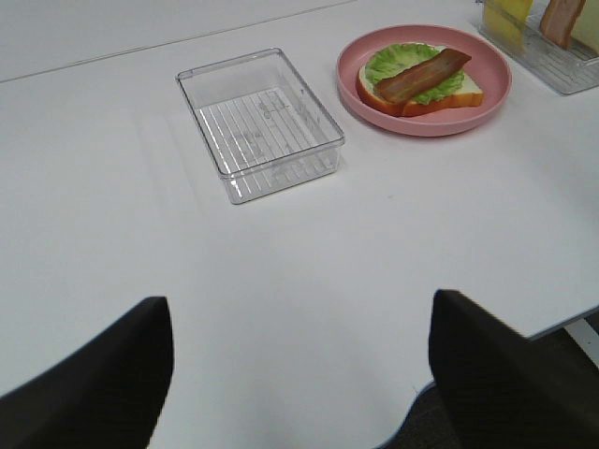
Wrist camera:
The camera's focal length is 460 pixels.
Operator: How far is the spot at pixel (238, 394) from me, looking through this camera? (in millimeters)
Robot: 351 millimeters
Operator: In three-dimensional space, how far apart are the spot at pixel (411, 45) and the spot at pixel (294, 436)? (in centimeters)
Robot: 48.5 centimeters
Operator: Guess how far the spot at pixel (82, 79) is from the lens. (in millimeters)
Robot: 627 millimeters
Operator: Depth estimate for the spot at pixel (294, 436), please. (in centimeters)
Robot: 33.1 centimeters
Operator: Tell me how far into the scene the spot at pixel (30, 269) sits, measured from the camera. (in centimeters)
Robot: 43.0 centimeters
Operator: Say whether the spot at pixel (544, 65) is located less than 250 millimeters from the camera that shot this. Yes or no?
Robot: No
